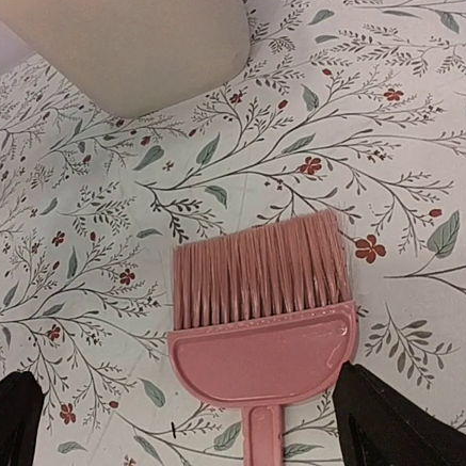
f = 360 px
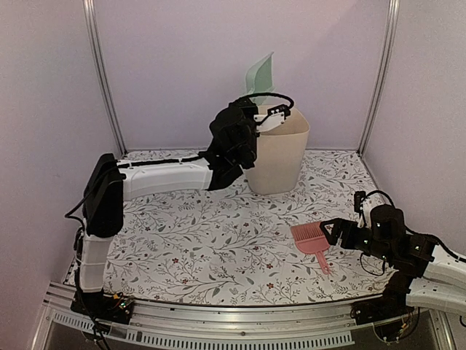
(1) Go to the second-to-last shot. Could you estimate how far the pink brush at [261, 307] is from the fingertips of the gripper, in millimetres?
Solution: around 127 millimetres
